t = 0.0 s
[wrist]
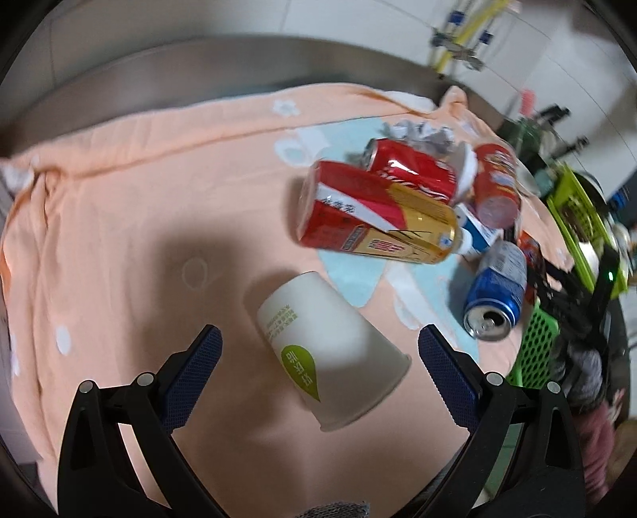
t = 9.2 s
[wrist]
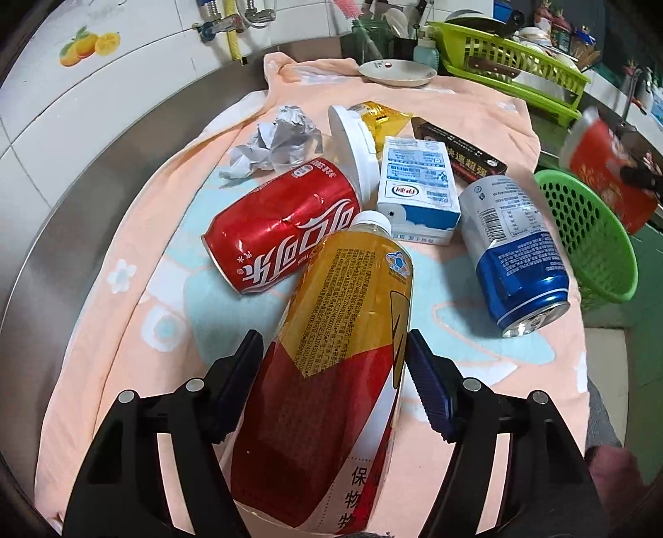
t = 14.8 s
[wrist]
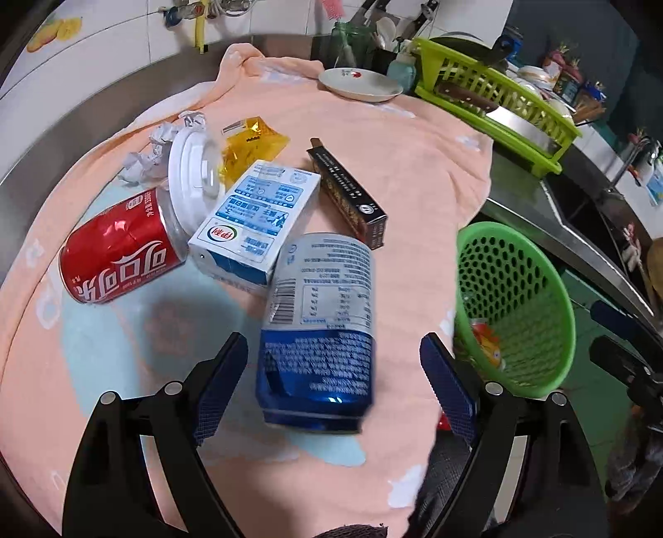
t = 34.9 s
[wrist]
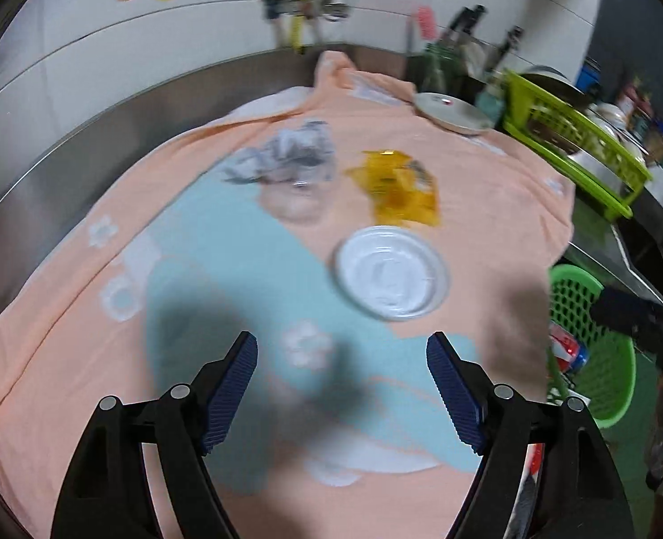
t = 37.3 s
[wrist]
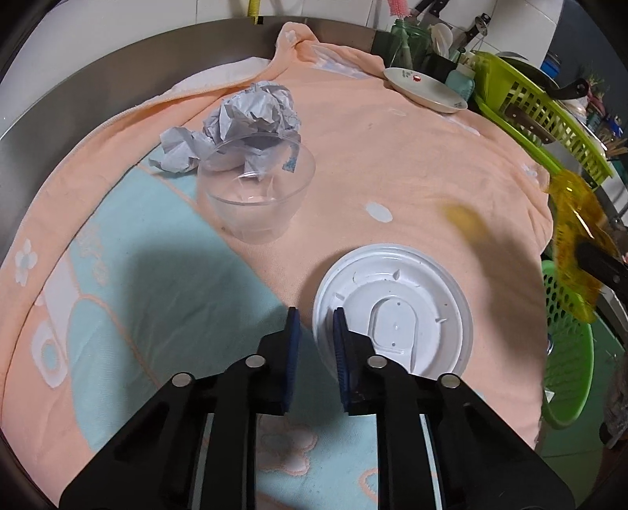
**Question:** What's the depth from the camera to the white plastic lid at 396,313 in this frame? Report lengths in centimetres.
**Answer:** ~13.5 cm

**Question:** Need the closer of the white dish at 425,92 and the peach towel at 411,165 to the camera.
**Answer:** the peach towel

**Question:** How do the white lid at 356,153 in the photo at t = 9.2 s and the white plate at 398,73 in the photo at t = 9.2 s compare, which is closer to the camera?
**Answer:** the white lid

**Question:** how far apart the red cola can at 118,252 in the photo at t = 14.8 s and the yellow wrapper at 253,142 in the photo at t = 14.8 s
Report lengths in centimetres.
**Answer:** ~14.5 cm

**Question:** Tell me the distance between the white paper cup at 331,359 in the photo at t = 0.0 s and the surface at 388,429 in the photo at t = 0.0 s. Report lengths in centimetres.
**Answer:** ~10.7 cm

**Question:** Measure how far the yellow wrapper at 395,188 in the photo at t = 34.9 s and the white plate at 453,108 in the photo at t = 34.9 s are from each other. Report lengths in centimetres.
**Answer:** ~46.1 cm

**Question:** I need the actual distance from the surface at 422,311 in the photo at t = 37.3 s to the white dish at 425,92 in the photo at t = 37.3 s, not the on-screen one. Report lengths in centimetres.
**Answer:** ~48.6 cm

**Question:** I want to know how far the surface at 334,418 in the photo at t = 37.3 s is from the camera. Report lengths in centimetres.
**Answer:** ~10.5 cm

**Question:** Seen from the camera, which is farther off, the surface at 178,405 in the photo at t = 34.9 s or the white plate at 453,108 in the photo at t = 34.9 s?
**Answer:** the white plate at 453,108 in the photo at t = 34.9 s

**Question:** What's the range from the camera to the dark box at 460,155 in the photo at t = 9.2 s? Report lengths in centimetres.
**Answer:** ~22.3 cm

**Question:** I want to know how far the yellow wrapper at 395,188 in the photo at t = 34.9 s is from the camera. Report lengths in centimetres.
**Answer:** ~25.7 cm

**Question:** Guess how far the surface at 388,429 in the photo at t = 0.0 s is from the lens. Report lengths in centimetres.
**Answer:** ~15.7 cm

